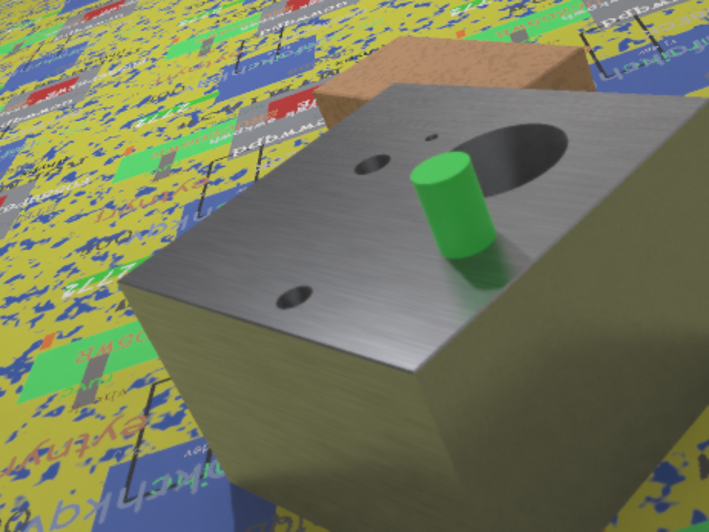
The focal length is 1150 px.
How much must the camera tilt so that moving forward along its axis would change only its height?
63 degrees
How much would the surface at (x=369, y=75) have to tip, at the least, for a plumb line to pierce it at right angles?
0 degrees
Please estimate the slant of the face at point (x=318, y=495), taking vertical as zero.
0 degrees
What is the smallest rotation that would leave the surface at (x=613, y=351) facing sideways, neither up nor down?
0 degrees
